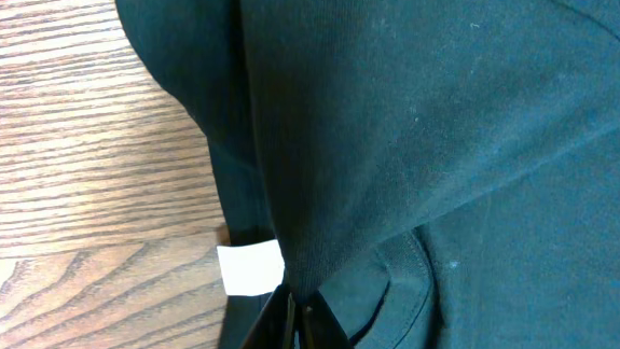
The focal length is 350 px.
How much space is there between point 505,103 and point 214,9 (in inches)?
5.39

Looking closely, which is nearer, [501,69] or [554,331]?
[501,69]

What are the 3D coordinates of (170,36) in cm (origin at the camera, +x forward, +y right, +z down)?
(15.0, -6.0, -6.0)

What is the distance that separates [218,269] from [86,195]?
0.239 ft

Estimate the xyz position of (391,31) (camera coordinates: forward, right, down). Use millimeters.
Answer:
(156, 36, -63)

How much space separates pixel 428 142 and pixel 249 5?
10.1 cm

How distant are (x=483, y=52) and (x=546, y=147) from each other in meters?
0.055

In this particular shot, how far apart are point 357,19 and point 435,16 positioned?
35 millimetres

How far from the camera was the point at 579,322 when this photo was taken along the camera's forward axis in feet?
0.640

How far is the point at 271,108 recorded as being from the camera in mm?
160

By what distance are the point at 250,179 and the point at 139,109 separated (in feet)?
0.194

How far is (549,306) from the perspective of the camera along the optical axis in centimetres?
19.2

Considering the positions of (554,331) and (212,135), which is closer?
(212,135)

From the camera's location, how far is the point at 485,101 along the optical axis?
0.163 m

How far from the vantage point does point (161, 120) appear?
158 millimetres

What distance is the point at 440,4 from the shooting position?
15.5 cm

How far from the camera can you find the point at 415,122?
0.165 meters

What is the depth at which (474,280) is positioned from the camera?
0.605 feet

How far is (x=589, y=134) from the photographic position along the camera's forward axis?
0.170 m

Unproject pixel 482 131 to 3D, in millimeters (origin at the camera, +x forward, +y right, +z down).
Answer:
(163, 79, -19)
